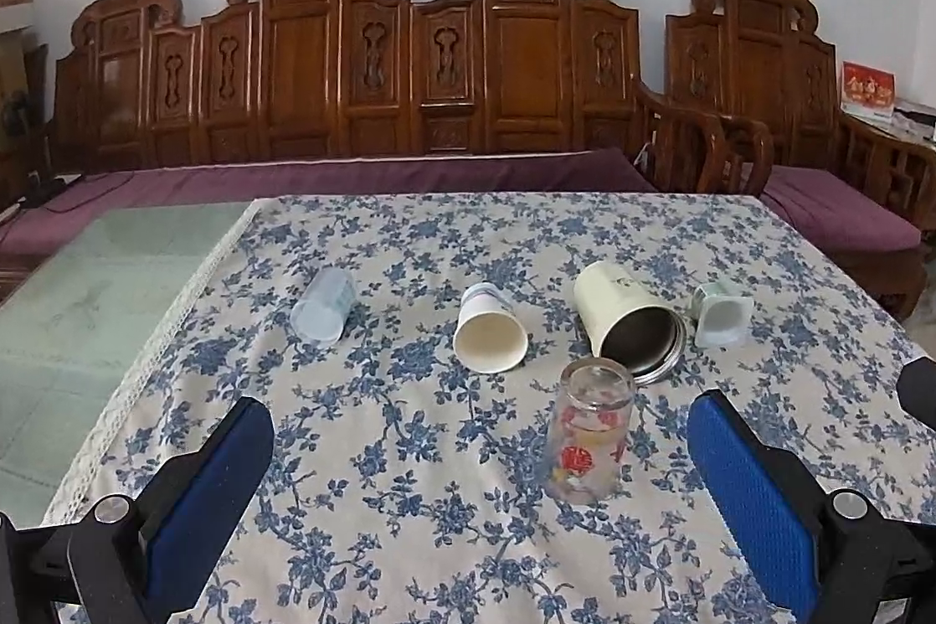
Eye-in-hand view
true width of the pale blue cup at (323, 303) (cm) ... 5.6
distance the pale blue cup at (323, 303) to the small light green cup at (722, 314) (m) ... 0.434
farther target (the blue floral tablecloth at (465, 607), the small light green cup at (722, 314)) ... small light green cup
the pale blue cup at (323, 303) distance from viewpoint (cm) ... 52.0
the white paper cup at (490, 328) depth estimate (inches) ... 19.4
